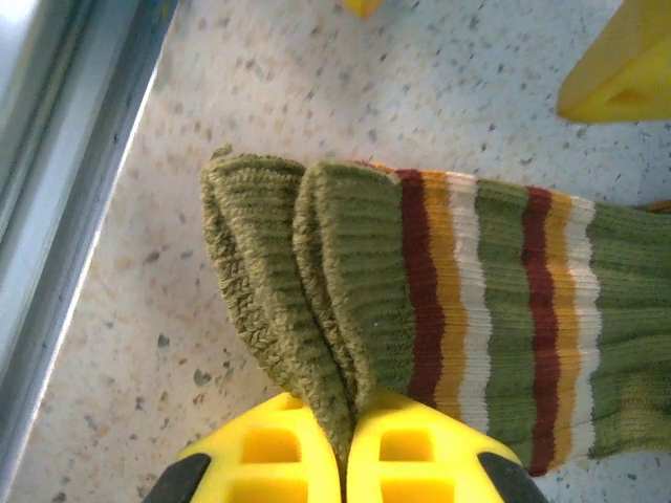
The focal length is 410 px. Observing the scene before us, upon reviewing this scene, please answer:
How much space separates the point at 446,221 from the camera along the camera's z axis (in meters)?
0.12

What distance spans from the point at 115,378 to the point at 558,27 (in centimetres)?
18.6

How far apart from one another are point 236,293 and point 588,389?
119mm

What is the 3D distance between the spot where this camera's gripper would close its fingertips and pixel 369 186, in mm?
52

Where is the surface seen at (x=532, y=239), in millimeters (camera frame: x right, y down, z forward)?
(62, -5, 129)

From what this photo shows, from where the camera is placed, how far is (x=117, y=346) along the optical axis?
94mm

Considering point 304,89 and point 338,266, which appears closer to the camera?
point 338,266

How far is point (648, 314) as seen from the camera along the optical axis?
5.72 inches

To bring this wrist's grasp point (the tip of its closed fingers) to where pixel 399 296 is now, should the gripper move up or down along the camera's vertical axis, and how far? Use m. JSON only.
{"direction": "up", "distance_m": 0.024}

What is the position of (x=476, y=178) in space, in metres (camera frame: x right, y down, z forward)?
(0.041, -0.022, 0.119)

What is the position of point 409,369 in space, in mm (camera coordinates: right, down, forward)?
(19, 30, 107)

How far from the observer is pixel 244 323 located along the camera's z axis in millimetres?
84

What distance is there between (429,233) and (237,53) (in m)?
0.07

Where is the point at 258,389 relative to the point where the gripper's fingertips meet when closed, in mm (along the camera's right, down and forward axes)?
(-21, -1, 11)

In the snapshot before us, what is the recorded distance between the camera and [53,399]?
0.09m

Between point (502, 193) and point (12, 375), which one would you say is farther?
point (502, 193)

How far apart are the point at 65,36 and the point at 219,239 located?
0.211ft

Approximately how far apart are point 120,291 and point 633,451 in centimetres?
16.6

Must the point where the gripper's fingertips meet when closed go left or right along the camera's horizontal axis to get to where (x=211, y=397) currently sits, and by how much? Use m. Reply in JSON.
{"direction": "left", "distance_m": 0.032}

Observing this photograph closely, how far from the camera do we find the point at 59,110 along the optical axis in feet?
0.31

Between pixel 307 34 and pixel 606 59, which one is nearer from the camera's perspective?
pixel 606 59

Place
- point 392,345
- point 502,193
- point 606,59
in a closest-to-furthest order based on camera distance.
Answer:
point 606,59 < point 392,345 < point 502,193

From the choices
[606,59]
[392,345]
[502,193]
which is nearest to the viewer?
[606,59]

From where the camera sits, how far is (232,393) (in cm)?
10.2

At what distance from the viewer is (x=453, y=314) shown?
11.4 cm

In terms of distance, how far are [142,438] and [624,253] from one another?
161 millimetres

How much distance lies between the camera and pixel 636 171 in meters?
0.16
